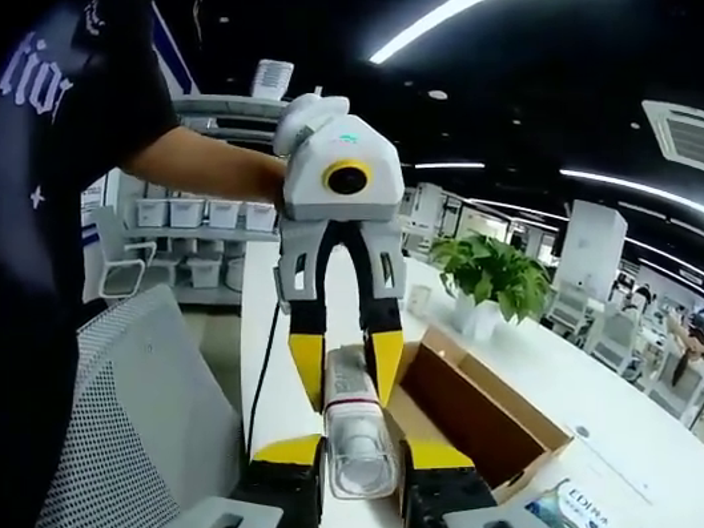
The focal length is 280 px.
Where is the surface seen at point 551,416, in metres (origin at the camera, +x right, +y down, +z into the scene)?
(0.411, 0.296, 0.404)

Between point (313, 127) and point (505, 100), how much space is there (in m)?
3.482

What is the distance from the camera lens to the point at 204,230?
6.700 ft

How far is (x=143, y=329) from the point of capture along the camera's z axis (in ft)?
0.623

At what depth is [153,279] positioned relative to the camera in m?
1.803

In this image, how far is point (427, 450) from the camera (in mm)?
82

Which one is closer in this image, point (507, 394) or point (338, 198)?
point (338, 198)

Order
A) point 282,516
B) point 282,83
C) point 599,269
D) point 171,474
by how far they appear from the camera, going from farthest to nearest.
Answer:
point 599,269 → point 282,83 → point 171,474 → point 282,516

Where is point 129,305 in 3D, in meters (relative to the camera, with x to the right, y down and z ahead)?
(-0.188, 0.026, 0.182)

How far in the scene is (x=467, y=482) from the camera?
0.058 metres

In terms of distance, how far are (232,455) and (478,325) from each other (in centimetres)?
71.5

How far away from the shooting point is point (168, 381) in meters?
0.201

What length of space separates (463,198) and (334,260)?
542.9 centimetres

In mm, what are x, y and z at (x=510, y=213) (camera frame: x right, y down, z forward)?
(3506, -1255, 5552)

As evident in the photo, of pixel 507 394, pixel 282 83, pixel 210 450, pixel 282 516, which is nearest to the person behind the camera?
pixel 282 516

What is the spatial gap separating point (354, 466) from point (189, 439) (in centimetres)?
20.4

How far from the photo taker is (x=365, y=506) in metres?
0.218

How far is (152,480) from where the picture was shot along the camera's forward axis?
0.113 meters

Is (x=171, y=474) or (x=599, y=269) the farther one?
(x=599, y=269)

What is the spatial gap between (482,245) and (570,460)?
552 mm

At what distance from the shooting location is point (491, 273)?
0.687 meters

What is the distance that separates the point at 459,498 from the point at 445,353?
490mm

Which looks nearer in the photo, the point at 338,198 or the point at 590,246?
the point at 338,198
